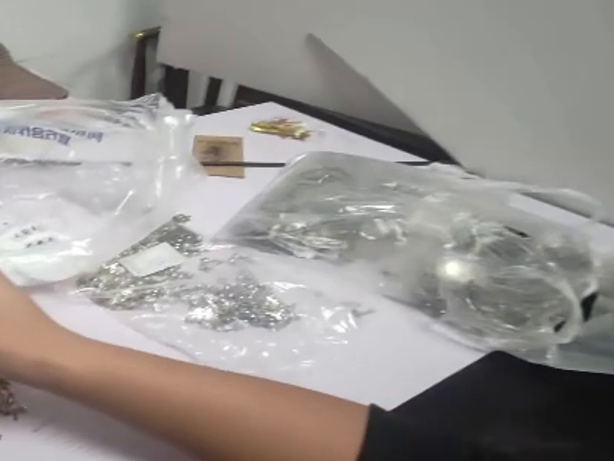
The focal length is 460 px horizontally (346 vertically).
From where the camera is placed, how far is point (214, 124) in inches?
31.97

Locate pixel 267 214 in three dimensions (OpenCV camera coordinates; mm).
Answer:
(-38, -23, 522)

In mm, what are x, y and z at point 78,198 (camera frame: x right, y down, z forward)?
(-263, -58, 527)

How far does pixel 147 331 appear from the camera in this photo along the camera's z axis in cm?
37.8

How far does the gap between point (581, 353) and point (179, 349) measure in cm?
32.2

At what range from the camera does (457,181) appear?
0.616 metres

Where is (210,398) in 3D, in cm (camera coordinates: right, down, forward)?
(-4.5, 11.7, 24.0)

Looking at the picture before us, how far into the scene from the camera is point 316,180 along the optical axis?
0.564m

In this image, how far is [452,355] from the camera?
480 millimetres

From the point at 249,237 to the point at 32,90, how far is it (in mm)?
779

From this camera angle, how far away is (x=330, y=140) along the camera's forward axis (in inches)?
32.75

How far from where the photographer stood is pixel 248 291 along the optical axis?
46.3cm

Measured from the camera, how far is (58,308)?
364 millimetres

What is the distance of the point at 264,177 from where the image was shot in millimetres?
674

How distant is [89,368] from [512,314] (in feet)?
1.297
